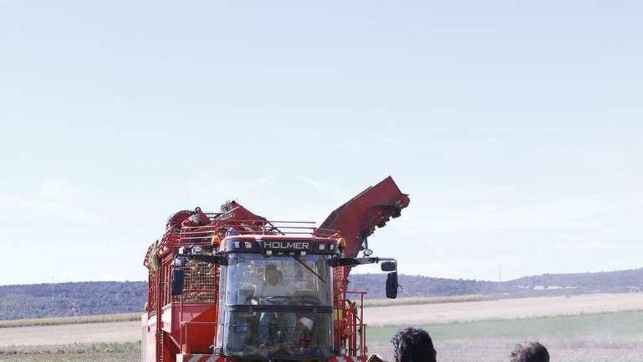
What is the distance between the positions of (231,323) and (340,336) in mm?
2332

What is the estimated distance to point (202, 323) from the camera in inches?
651

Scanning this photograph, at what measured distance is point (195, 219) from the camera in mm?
19016

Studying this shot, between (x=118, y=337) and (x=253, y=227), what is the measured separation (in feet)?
181

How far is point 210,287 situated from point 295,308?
6.47 ft

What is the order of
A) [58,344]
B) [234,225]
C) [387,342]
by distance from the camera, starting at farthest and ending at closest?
1. [58,344]
2. [387,342]
3. [234,225]

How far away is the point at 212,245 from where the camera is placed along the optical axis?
56.0 ft

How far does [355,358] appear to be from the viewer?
16.7m

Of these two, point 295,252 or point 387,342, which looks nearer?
point 295,252

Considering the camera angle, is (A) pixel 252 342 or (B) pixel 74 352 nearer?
(A) pixel 252 342

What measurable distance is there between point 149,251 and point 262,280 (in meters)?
5.90

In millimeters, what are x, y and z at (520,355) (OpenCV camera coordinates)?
(1185, 1039, 7055)

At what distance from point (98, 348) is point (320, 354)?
146 ft

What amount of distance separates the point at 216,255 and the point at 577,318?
58148mm

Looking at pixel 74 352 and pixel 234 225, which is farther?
pixel 74 352

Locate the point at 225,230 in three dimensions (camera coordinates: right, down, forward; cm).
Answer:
(-142, 74, 1758)

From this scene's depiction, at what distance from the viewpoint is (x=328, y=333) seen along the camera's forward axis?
15852 mm

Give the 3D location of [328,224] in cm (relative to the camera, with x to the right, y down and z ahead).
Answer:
(12, 76, 2078)

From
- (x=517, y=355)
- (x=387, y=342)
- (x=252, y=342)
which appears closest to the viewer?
(x=517, y=355)

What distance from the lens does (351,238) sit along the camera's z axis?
20828mm

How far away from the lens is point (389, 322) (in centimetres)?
7394

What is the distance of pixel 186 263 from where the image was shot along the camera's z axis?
1667 cm

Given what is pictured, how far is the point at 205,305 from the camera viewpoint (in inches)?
666
